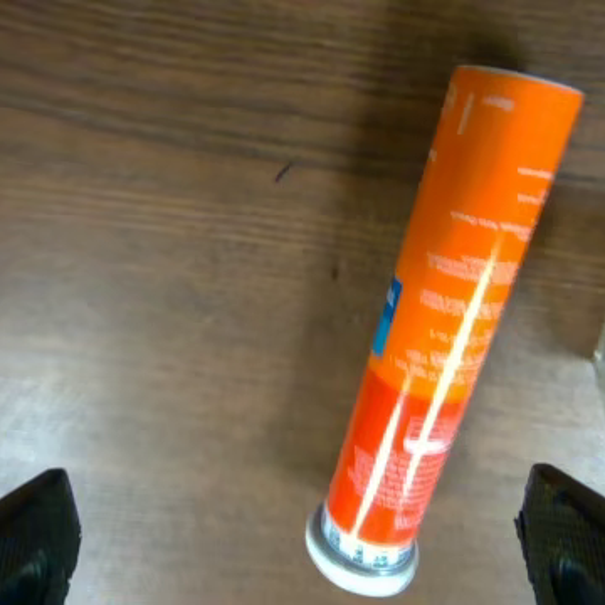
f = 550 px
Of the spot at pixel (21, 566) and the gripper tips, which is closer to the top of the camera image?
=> the gripper tips
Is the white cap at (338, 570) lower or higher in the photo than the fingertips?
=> lower
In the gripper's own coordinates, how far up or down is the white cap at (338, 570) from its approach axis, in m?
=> down by 0.061
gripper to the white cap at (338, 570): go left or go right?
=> right
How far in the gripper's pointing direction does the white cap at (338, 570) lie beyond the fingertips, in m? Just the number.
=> 0.032
